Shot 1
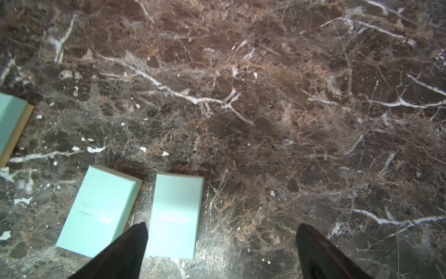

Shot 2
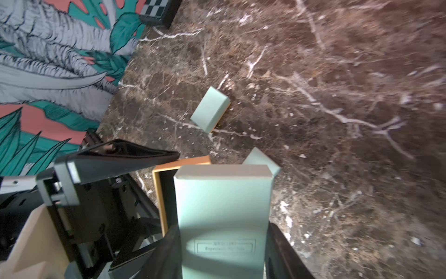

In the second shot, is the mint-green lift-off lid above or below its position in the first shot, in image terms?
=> above
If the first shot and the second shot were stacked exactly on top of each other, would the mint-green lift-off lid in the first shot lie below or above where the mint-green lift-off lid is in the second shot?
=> below
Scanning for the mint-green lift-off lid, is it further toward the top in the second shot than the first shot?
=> yes
